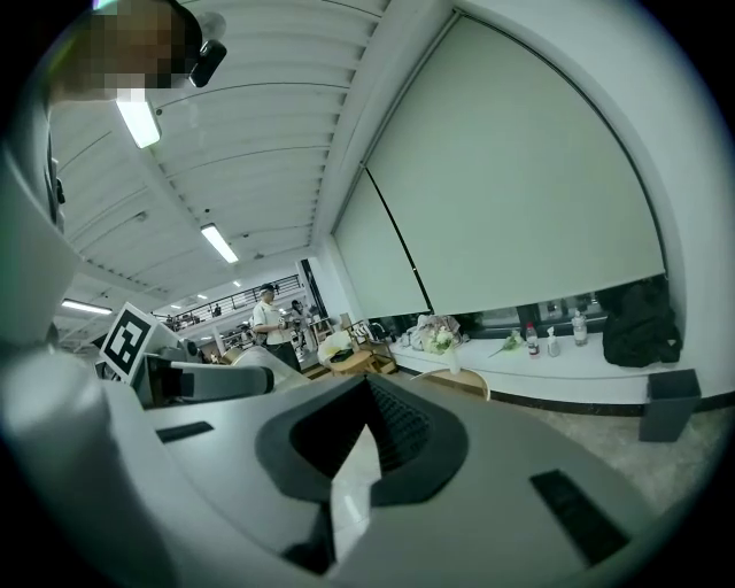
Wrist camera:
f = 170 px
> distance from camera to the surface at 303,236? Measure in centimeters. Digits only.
368.9
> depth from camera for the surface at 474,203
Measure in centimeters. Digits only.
99.1
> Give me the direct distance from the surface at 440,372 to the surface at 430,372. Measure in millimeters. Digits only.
78
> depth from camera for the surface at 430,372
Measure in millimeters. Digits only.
1132
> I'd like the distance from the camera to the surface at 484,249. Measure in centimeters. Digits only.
105.3
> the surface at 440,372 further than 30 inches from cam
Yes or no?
Yes
